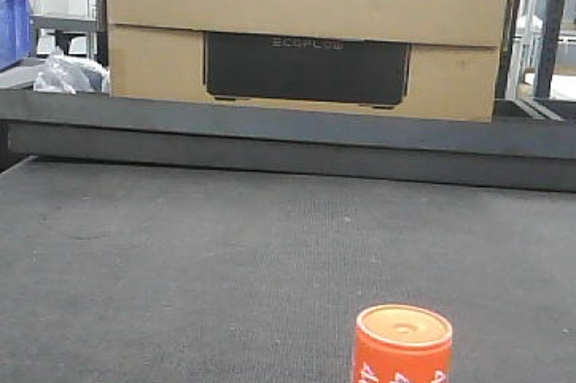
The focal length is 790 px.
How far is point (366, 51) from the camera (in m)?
0.925
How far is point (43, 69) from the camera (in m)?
1.431
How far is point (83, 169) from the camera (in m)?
0.928
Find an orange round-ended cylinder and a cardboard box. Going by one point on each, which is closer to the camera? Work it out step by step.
Orange round-ended cylinder: at (403, 342), depth: about 35.6 cm
Cardboard box: at (342, 16), depth: about 90.6 cm
Comparison: 35.6 < 90.6
Answer: orange round-ended cylinder
